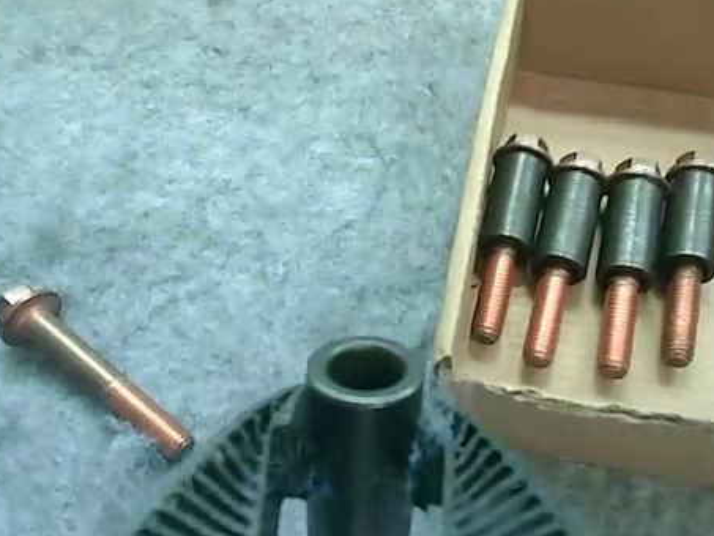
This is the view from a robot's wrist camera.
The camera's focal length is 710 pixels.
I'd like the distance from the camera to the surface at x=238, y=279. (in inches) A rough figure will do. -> 9 in
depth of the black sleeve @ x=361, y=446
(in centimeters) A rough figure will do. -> 11 cm
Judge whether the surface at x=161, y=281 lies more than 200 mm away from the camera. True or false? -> True
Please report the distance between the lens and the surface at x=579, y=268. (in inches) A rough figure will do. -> 9 in
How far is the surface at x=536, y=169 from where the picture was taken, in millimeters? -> 234 mm
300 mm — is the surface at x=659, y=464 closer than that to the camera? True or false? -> True
